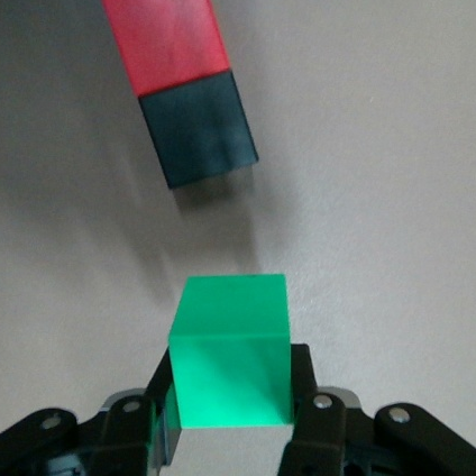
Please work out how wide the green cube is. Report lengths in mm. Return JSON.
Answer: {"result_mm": 34}
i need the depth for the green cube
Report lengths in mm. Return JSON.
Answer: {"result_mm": 121}
